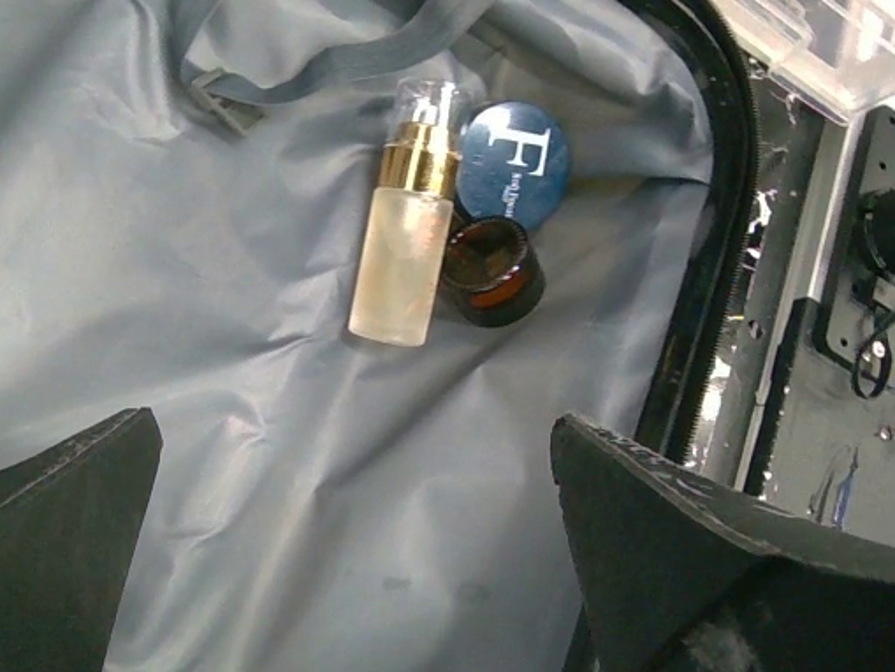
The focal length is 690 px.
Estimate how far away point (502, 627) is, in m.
0.272
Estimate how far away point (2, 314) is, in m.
0.280
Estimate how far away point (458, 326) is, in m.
0.329
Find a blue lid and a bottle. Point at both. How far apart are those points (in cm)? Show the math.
Blue lid: at (516, 168), depth: about 33.8 cm
Bottle: at (414, 197), depth: about 30.8 cm
Gap across the image: about 5.7 cm
Depth gap = 33.8 - 30.8 = 3.0 cm
Total distance = sqrt(gap across the image^2 + depth gap^2) = sqrt(5.7^2 + 3.0^2) = 6.4 cm
